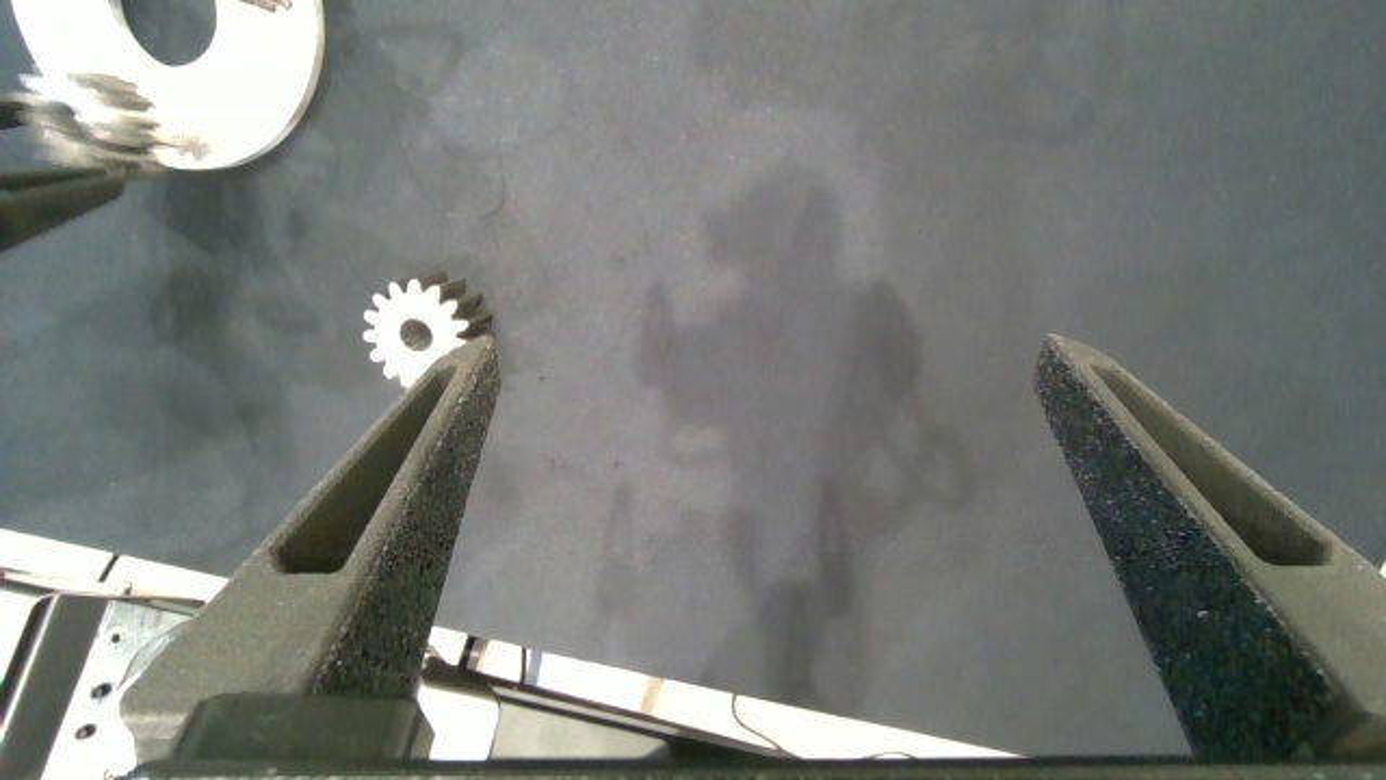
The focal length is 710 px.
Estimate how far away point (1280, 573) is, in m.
0.075
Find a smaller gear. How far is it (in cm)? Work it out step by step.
Pixel: (425, 317)
Edge pixels: (371, 355), (465, 288)
Apparent size = sqrt((465 - 371)**2 + (355 - 288)**2) = 115 px
Physical size ~ 5.2 cm
Depth = focal length * physical size / apparent size = 710 * 5.2 / 115 = 32.1 cm
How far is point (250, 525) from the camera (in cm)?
38.7
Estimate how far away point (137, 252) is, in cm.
35.0
